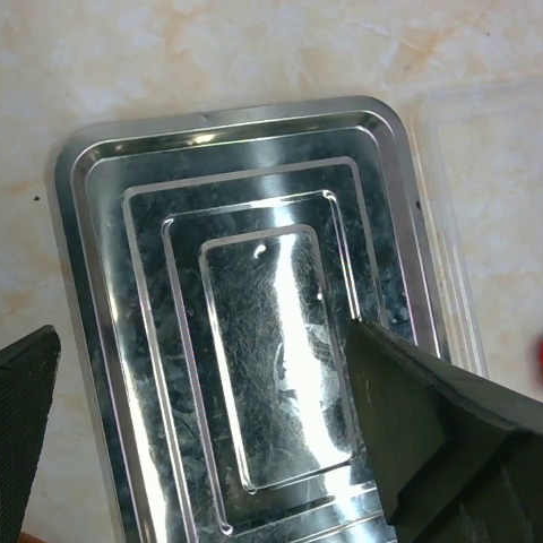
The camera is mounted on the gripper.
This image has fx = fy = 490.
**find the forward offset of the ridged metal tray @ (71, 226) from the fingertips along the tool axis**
14.3 cm

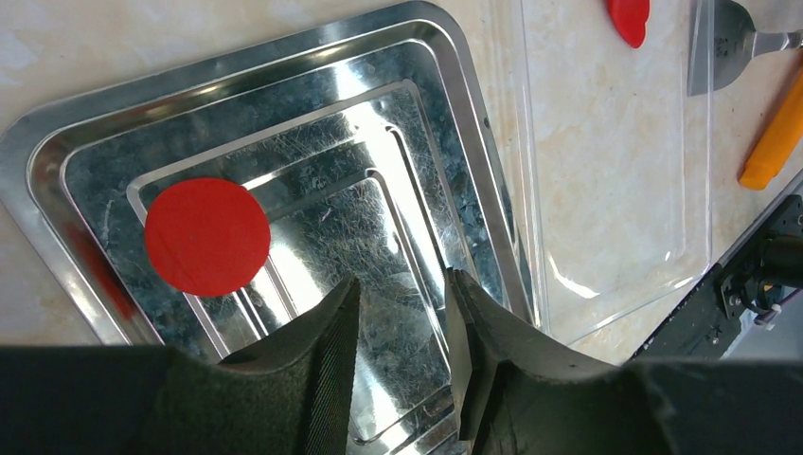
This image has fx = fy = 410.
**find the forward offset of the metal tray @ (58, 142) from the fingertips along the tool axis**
6.7 cm

